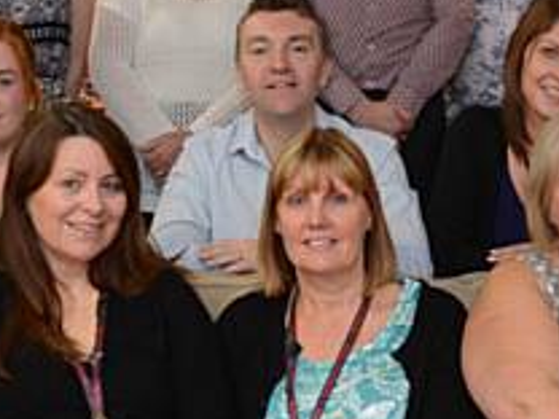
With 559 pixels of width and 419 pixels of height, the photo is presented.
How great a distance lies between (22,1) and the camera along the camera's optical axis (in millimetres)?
3383

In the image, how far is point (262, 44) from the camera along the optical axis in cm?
297

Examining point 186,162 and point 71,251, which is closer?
point 71,251

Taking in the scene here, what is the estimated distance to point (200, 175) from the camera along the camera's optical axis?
3.03 m

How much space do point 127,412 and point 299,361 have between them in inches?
12.3

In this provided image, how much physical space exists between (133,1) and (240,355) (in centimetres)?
137

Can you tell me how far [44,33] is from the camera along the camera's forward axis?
3425 mm

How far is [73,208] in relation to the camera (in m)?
2.38

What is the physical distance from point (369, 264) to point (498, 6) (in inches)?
47.0

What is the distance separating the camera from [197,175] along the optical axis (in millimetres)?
3033

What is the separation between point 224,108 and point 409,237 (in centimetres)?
77

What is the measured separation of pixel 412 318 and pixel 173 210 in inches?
29.4

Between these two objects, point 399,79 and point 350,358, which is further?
point 399,79

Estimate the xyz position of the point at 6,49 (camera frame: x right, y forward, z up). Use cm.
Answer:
(-58, 296, 34)

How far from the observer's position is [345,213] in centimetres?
241

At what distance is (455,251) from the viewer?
2.96 meters

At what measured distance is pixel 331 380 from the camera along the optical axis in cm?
239

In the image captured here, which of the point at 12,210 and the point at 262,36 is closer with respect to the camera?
the point at 12,210

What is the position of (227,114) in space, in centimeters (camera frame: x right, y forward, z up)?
(-13, 349, 24)

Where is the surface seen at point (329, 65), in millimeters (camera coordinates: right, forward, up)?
(111, 3180, 323)

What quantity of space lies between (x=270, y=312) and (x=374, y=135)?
66cm
